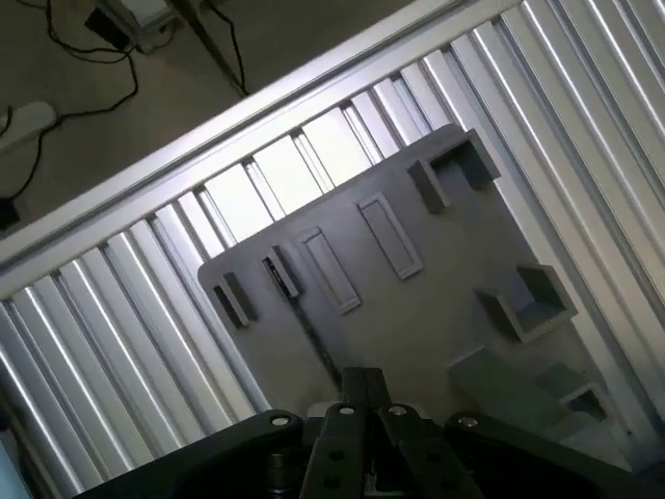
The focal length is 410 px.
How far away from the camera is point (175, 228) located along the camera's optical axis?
0.948ft

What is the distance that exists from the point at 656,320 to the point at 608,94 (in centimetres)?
16.2

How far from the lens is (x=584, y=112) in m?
0.284

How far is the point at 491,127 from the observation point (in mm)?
288

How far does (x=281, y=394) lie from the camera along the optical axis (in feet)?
0.917

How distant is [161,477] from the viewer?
0.077 metres

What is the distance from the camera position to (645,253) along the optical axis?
28.3 cm

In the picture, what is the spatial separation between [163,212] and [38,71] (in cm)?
126.4

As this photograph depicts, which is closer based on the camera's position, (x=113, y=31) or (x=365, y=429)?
(x=365, y=429)

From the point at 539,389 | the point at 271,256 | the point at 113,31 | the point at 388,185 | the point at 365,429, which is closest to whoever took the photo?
the point at 365,429

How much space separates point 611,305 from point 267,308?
0.786 ft

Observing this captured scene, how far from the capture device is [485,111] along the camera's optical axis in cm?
28.7

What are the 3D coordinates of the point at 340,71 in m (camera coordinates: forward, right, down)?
(0.291, 0.006, -0.131)

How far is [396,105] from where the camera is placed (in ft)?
0.936

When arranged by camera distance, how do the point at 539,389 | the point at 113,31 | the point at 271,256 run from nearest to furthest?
the point at 539,389, the point at 271,256, the point at 113,31

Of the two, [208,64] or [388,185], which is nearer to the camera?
[388,185]

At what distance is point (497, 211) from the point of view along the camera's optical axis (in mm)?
278

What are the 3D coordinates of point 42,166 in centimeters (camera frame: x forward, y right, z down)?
(117.7, -84.3, -25.4)

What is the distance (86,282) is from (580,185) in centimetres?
35.5

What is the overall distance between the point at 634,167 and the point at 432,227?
0.490 feet

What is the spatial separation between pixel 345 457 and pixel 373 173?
0.221m

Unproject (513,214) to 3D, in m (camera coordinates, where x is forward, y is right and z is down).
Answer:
(0.282, 0.126, -0.027)

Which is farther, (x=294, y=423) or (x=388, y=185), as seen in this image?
(x=388, y=185)
